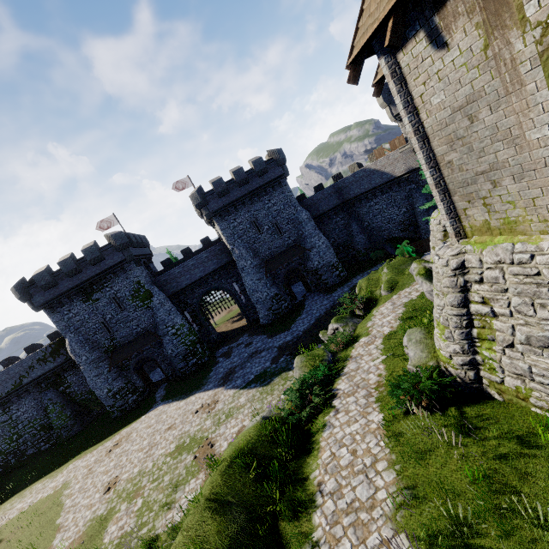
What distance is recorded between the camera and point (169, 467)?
17203 millimetres

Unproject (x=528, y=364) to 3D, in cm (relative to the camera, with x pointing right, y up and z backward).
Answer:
(630, -222, -680)

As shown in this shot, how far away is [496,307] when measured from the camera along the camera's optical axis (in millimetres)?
7070

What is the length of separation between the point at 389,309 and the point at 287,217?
1943 cm

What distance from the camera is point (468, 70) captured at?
18.0ft

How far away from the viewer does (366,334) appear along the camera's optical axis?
1560 centimetres

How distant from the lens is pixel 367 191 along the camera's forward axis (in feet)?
107

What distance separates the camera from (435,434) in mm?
7703

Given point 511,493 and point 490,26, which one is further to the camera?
point 511,493

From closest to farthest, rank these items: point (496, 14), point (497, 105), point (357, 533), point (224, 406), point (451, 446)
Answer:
point (496, 14), point (497, 105), point (357, 533), point (451, 446), point (224, 406)

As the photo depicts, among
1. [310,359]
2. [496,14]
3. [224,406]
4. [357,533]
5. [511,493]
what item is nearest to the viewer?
[496,14]

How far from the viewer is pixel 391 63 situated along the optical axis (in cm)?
675

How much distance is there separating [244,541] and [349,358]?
899 cm

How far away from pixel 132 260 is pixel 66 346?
1125cm

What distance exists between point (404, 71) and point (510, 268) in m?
5.32

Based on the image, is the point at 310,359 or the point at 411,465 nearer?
the point at 411,465

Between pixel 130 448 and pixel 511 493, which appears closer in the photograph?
pixel 511 493

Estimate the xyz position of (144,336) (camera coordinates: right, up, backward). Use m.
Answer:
(-14.33, -6.86, -30.27)

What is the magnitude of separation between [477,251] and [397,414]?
5606 mm

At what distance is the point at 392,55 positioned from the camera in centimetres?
667

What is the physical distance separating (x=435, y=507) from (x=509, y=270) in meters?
5.67

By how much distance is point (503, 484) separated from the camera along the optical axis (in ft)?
19.7

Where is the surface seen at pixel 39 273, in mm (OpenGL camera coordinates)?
(-23148, 126, -26984)
